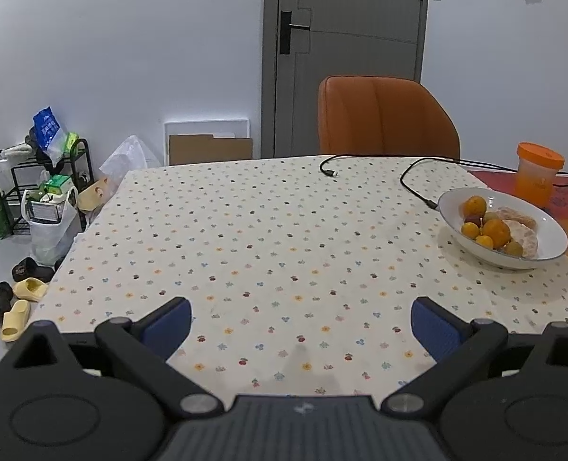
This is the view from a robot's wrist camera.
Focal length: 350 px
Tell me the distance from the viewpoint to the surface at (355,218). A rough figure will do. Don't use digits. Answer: Four hundred ninety-four millimetres.
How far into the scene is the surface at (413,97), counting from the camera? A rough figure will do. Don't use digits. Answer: Eight hundred eighty-seven millimetres.
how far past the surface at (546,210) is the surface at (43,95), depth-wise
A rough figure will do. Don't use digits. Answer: One thousand four millimetres.
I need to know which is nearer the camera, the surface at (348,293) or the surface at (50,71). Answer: The surface at (348,293).
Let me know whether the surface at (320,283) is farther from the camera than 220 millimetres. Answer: Yes.
